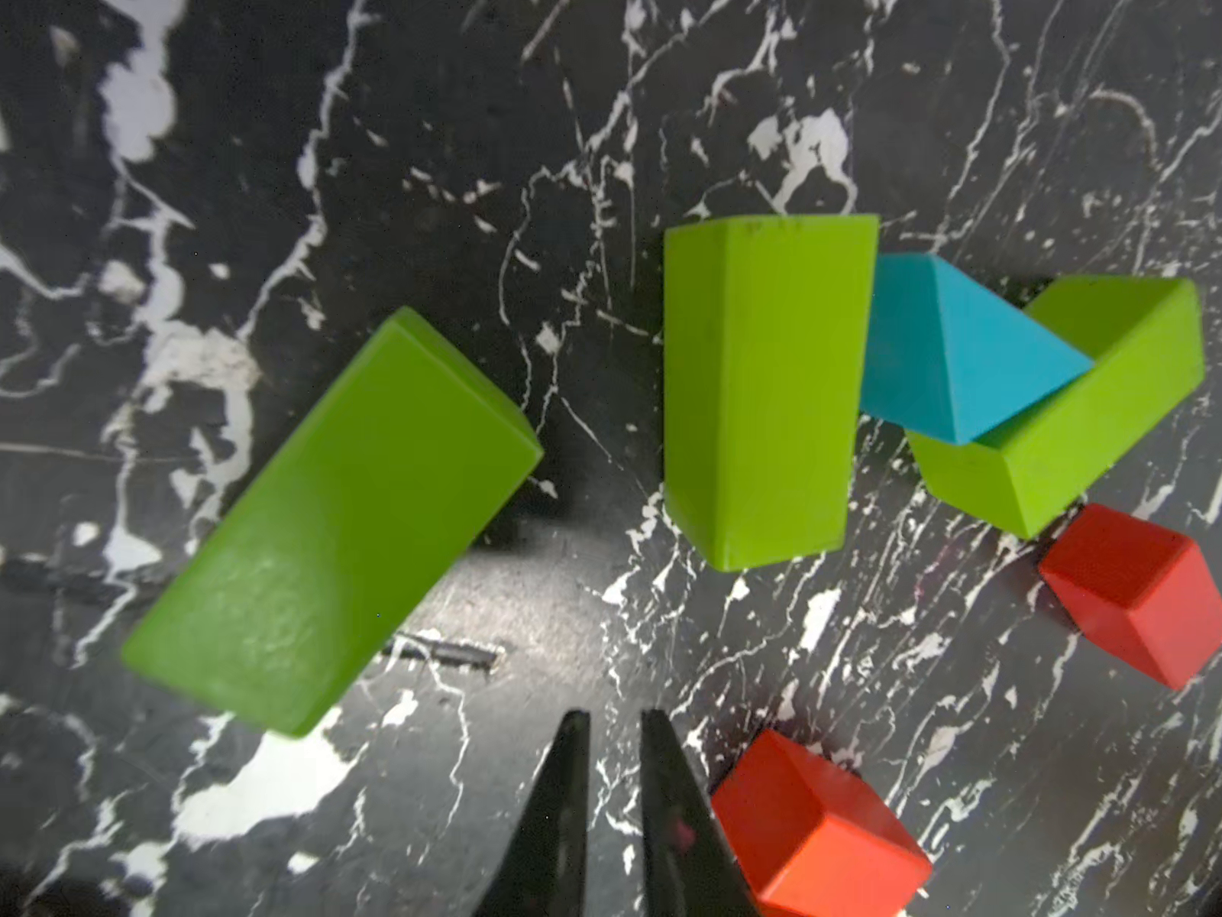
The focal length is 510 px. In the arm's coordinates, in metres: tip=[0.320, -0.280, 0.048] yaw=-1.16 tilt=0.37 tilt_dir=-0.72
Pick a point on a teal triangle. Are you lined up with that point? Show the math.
Teal triangle: at (948, 349)
Where the gripper would land: (574, 628)
Error right in the picture ~ 0.066 m
Error up in the picture ~ 0.065 m
Picture right, in the arm's axes = (cos(yaw), sin(yaw)) = (cos(-1.16), sin(-1.16)) = (0.399, -0.917)
Picture up, in the arm's axes = (-sin(yaw), cos(yaw)) = (0.917, 0.399)
Move = error right * picture right + error up * picture up = 0.066 * (0.399, -0.917) + 0.065 * (0.917, 0.399) = (0.086, -0.035) m
Goal = tip + move = (0.320, -0.280) + (0.086, -0.035) = (0.406, -0.315) m
Length of the move = sqrt(0.086**2 + (-0.035)**2) = 0.093 m
Lined up (within 0.02 m)? 0.093 >= 0.02, so no
